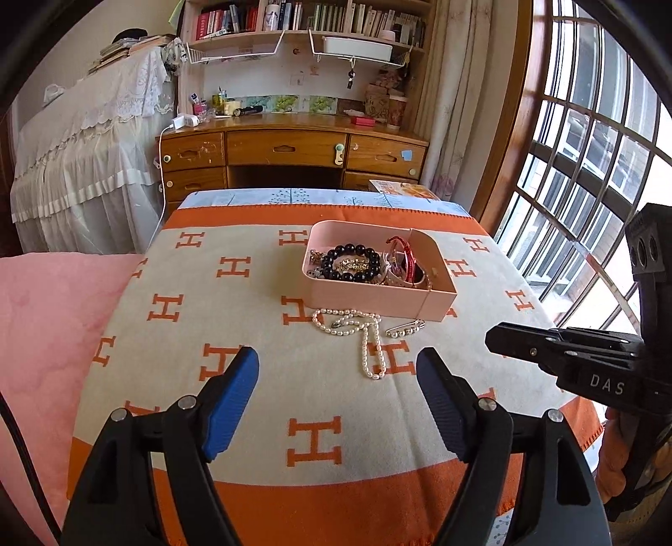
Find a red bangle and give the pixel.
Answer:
(408, 256)

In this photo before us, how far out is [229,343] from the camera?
0.25 metres

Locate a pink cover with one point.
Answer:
(54, 319)

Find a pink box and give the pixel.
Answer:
(432, 305)

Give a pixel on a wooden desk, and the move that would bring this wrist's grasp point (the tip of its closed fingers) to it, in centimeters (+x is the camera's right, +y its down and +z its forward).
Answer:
(294, 145), offset (-15.8, -58.7, 78.4)

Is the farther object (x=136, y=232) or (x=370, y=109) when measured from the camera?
(x=370, y=109)

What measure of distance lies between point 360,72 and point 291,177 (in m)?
0.76

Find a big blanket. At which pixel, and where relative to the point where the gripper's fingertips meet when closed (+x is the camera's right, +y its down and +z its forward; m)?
[260, 402], offset (-0.067, 0.072, 0.080)

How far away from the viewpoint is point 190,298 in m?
0.29

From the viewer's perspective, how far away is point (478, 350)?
273mm

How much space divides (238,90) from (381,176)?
99.1 cm

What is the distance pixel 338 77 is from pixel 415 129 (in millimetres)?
558

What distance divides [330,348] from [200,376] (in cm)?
13.6

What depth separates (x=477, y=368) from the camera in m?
0.25

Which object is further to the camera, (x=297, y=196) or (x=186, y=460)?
(x=297, y=196)

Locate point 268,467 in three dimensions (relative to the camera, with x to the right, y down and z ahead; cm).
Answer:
(-5.4, 14.9, 16.8)

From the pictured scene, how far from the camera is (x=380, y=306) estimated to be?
0.29 meters

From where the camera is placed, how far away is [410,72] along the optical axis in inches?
38.35

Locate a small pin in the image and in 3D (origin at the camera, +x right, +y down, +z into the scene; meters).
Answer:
(405, 329), at (0.081, 0.051, 0.286)

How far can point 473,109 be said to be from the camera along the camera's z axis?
73.7 cm

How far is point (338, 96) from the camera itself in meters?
1.19

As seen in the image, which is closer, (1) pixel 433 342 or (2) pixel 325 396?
(2) pixel 325 396

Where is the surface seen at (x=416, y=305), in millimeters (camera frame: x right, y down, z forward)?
(94, 24, 284)
